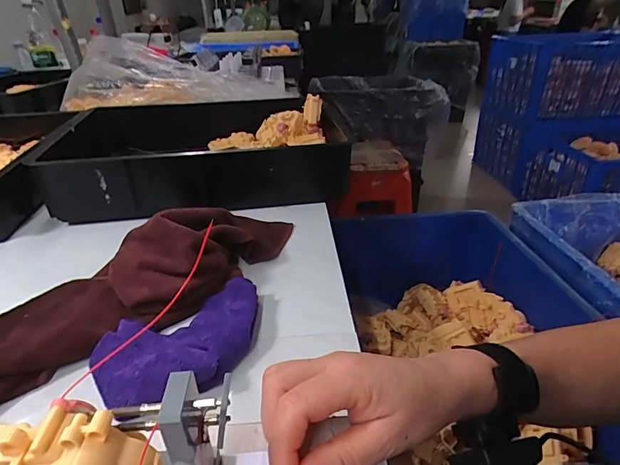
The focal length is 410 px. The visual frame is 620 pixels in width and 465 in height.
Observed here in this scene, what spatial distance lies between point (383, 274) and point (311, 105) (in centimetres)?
38.2

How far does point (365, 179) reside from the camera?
1524 mm

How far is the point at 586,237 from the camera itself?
2.740ft

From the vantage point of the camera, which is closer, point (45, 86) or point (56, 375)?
point (56, 375)

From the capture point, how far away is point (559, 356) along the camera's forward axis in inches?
12.11

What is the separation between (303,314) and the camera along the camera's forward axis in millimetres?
457

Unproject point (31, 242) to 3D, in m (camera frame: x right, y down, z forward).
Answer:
(-0.409, 0.015, 0.599)

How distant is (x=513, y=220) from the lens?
831 mm

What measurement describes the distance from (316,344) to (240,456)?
0.19 meters

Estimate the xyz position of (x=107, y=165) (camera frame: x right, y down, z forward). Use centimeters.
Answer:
(-29.6, -9.7, 59.7)

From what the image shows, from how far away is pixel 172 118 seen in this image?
0.93 meters

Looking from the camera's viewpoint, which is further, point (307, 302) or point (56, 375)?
point (307, 302)

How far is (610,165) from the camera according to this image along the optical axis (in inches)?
80.95

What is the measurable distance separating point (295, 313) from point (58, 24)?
1.13 m

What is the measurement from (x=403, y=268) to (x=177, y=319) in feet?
1.82

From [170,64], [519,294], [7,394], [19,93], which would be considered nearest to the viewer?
[7,394]

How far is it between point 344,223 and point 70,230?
47.4cm

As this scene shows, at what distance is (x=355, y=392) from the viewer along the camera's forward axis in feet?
0.76

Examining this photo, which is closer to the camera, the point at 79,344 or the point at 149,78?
the point at 79,344

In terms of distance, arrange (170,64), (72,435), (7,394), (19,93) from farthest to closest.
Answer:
(19,93)
(170,64)
(7,394)
(72,435)

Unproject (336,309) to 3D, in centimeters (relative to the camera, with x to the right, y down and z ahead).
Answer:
(2.9, 8.6, 45.7)

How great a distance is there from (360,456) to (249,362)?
19.4 centimetres

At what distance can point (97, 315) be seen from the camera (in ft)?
1.39
